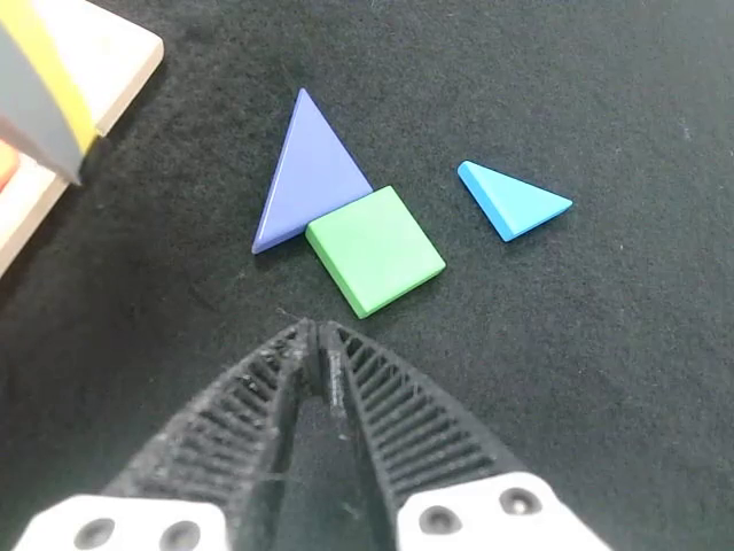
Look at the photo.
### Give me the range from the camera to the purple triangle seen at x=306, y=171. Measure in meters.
0.179 m, roughly.

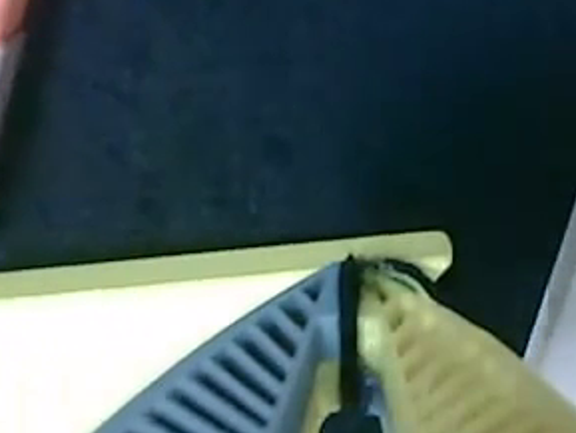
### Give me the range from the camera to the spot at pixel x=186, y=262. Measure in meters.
0.126 m, roughly.

